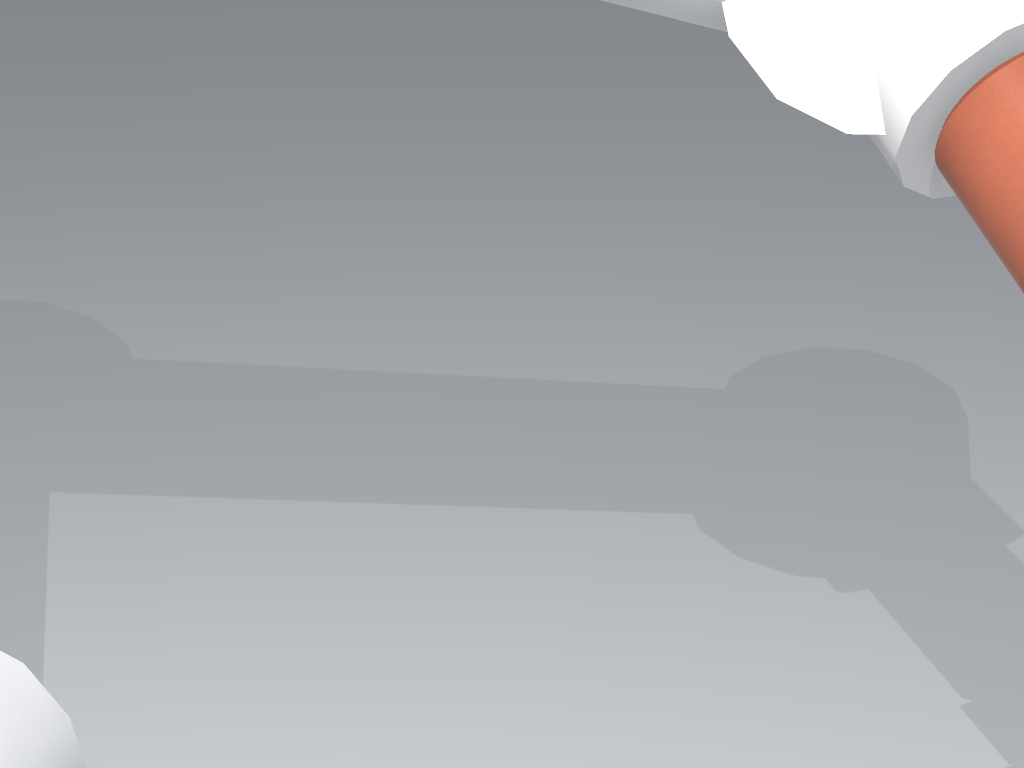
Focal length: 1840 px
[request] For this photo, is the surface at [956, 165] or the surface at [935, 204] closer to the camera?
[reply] the surface at [956, 165]
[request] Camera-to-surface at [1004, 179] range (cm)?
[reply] 50.1 cm
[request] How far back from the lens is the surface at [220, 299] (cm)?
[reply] 163.7 cm
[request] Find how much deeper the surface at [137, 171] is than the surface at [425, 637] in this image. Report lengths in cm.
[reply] 125.6 cm
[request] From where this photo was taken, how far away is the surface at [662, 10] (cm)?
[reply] 53.7 cm
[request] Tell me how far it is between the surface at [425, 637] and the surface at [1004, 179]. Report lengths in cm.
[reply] 53.3 cm
